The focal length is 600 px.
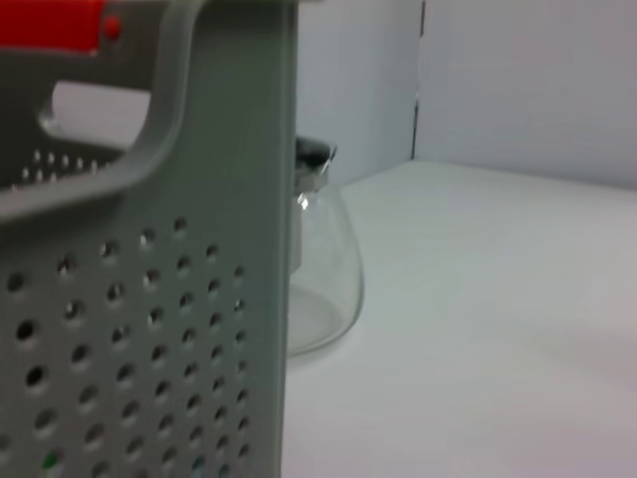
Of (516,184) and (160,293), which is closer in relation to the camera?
(160,293)

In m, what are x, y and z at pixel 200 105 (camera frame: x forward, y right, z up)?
(0.141, -0.026, 0.032)

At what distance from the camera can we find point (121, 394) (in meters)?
0.140

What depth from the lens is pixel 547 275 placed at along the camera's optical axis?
0.476 metres

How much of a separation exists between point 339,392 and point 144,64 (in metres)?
0.190

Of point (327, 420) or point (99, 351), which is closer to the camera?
point (99, 351)

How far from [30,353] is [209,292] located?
0.053m

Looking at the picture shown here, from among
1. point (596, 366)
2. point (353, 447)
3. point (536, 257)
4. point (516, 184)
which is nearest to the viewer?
point (353, 447)

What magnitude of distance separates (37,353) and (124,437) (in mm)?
36

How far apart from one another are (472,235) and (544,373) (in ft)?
0.749

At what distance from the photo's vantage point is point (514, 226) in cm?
58.3

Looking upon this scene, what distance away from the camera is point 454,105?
80.2 cm

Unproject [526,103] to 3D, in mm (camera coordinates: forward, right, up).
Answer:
(758, 265, 174)

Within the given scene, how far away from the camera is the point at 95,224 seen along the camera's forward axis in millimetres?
123

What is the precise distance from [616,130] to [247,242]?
2.213ft

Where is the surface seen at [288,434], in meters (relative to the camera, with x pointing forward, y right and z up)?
(0.293, -0.012, -0.092)

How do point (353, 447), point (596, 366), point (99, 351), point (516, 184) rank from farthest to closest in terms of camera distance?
1. point (516, 184)
2. point (596, 366)
3. point (353, 447)
4. point (99, 351)

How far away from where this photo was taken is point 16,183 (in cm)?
31.5

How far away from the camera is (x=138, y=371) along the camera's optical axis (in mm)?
143

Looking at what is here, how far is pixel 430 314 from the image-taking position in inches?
16.23

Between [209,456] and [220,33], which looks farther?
[209,456]

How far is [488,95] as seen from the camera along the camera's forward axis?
77.8 cm

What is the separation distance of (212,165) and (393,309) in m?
0.288
